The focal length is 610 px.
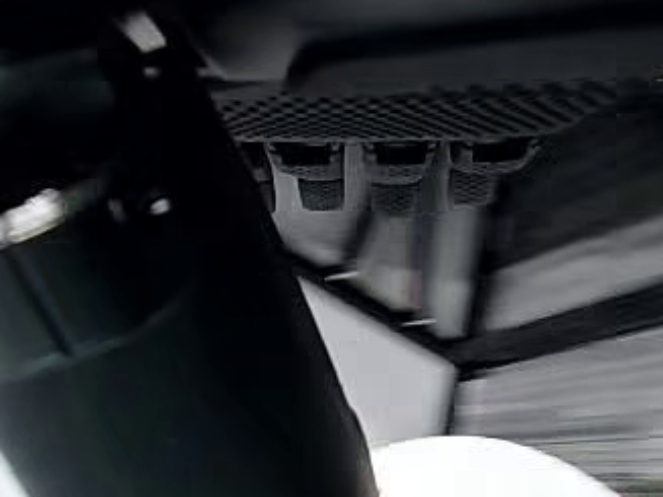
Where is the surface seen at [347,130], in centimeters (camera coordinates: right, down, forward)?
(0.2, -1.5, 8.0)

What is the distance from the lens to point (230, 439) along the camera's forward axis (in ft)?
0.192

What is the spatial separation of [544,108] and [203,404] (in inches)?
2.08

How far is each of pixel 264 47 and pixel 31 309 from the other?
0.031m

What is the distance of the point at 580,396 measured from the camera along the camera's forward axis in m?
0.999

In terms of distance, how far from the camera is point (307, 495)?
0.063 m

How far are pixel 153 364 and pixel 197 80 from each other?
2.7 cm

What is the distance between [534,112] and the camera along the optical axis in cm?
7.8

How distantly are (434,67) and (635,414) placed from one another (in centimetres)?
97.6

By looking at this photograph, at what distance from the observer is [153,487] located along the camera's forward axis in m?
0.059

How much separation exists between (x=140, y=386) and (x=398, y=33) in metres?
0.039

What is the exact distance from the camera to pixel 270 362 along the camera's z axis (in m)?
0.060

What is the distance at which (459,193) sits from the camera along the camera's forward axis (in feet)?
0.468

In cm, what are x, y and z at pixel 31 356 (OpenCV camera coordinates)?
(-2.6, 1.0, 5.4)

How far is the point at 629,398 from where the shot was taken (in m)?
0.911

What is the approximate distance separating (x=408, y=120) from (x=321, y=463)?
4.5 centimetres

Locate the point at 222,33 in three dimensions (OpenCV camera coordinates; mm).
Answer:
(-9, -18, 57)

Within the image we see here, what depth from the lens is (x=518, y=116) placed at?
0.079 metres
